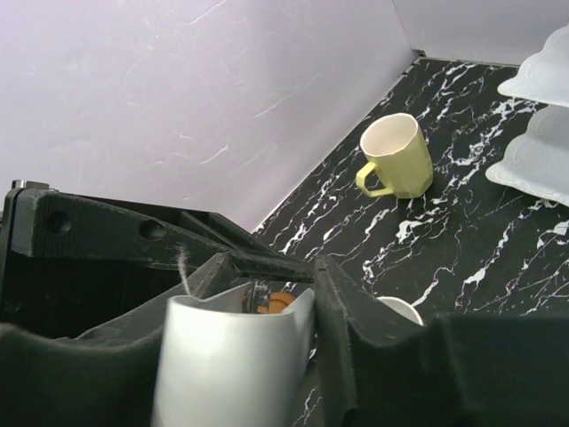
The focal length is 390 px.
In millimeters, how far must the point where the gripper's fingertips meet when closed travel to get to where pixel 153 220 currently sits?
50

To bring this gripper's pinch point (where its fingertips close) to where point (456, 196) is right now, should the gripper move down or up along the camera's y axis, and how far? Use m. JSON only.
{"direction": "up", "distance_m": 0.044}

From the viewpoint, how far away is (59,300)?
147 millimetres

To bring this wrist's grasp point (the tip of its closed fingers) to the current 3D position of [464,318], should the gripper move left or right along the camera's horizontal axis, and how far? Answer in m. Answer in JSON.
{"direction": "right", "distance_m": 0.022}

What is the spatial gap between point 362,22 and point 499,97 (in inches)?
12.01

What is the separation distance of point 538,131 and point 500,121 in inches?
2.94

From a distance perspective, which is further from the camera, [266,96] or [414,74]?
[414,74]

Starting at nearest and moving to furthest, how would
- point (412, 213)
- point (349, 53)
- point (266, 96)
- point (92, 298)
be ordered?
point (92, 298), point (412, 213), point (266, 96), point (349, 53)

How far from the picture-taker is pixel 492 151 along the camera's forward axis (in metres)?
0.56

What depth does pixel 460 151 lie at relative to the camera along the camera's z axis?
593 millimetres

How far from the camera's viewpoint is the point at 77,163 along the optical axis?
594 millimetres

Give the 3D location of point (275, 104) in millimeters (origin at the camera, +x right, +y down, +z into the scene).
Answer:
(-17, -205, 728)

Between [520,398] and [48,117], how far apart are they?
2.135 ft

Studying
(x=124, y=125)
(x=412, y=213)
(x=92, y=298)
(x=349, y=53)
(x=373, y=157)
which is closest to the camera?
(x=92, y=298)

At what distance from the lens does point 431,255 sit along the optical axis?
51.2 cm

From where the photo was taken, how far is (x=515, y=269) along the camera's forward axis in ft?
1.45

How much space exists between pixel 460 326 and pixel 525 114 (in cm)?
65.9

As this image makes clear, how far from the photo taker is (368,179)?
26.02 inches

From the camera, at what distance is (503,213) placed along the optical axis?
1.616 ft

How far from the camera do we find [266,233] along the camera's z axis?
724 millimetres

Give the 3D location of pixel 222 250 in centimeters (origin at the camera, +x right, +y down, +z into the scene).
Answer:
(-2.6, 1.5, 16.2)

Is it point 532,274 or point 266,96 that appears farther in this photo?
point 266,96

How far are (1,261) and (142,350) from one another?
4.11 inches

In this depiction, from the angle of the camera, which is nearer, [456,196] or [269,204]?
[456,196]

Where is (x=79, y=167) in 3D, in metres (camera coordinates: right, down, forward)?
(-0.317, -0.071, 0.598)

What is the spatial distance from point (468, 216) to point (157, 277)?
45.9 centimetres

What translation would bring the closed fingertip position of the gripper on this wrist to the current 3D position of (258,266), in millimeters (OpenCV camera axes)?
(-6, 3, 15)
